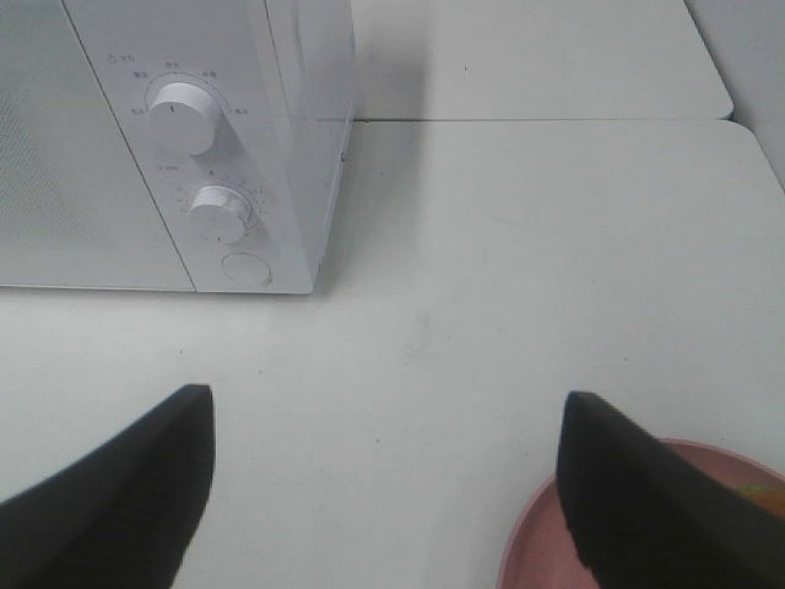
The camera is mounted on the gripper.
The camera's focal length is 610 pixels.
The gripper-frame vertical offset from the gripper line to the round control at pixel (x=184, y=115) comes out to 32 millimetres up.
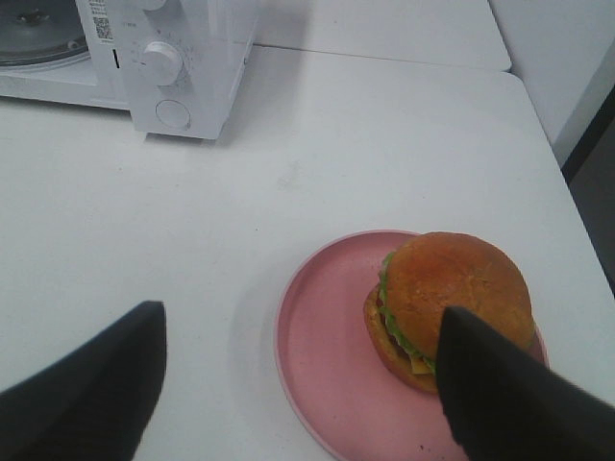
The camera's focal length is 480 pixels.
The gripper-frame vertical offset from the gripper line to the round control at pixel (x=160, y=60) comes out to 45 millimetres up.
